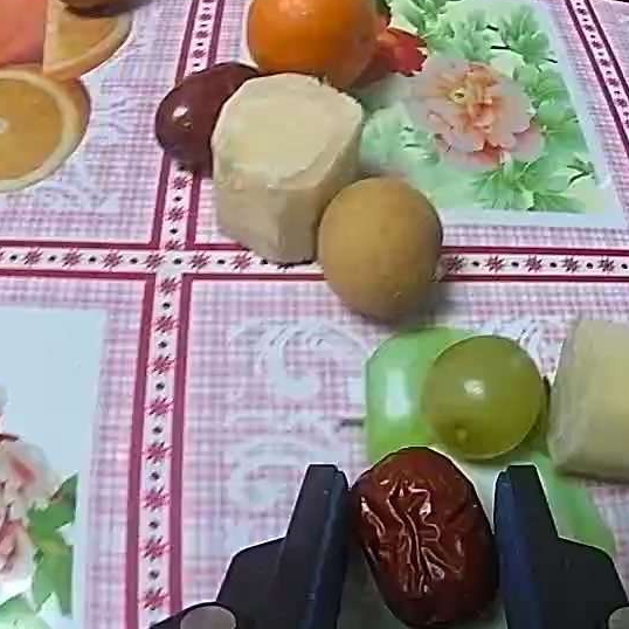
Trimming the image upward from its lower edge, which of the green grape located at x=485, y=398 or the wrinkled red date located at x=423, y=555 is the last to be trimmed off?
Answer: the green grape
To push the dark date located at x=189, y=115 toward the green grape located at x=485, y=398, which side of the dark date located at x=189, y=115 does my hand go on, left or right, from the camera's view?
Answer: left
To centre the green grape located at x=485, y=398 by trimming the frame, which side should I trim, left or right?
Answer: left
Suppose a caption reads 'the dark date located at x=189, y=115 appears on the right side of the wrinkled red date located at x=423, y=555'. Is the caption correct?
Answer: no
